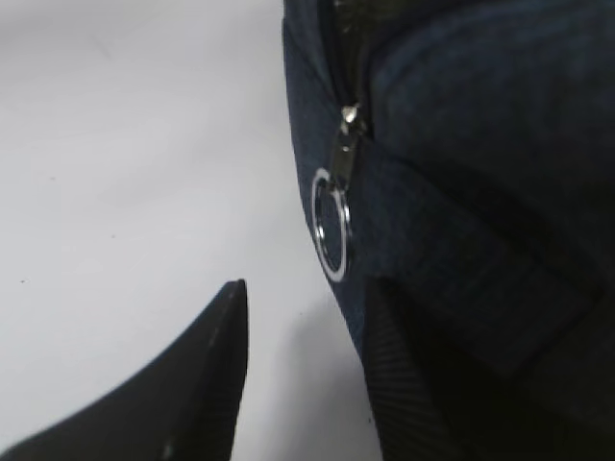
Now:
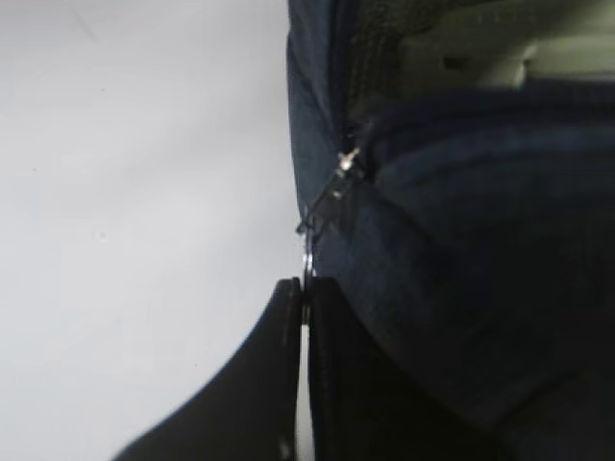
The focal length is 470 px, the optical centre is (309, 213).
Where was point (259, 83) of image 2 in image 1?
[263, 91]
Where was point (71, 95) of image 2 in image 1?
[83, 109]
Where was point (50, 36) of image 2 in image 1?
[63, 58]
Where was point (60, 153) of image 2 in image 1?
[72, 162]
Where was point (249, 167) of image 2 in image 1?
[254, 168]
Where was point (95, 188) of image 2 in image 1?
[106, 193]
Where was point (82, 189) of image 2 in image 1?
[93, 194]
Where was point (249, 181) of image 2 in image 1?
[254, 181]
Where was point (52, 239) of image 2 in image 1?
[65, 241]
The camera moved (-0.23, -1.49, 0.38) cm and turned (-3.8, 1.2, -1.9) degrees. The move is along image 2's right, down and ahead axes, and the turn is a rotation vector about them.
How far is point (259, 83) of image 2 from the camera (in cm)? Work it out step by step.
Same point in image 1: (263, 91)
Lens distortion: small
Without the rotation = (263, 91) rotated by (3.8, -1.2, 1.9) degrees = (257, 55)
Shift in y = 55 - 83 = -28 px
Pixels from centre = 55 - 213 = -158 px
Depth = (focal length · move down - pixels from centre · move ahead) / shift = (470 · (-1.49) - (-158) · 0.38) / (-28) = (-700.3 - (-60.04)) / (-28) = -640.26 / (-28) = 22.9 cm
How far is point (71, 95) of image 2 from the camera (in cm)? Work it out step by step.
Same point in image 1: (83, 109)
Lens distortion: small
Without the rotation = (83, 109) rotated by (3.8, -1.2, 1.9) degrees = (71, 67)
Shift in y = 67 - 95 = -28 px
Pixels from centre = 67 - 213 = -146 px
Depth = (focal length · move down - pixels from centre · move ahead) / shift = (470 · (-1.49) - (-146) · 0.38) / (-28) = (-700.3 - (-55.48)) / (-28) = -644.82 / (-28) = 23.0 cm
